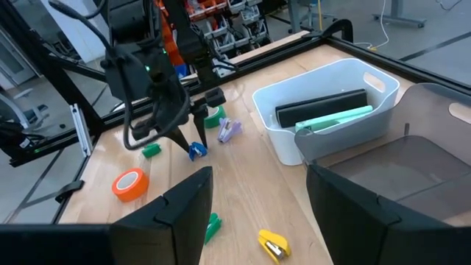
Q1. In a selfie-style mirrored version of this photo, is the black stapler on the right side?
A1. No

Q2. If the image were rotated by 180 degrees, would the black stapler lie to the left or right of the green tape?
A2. Left

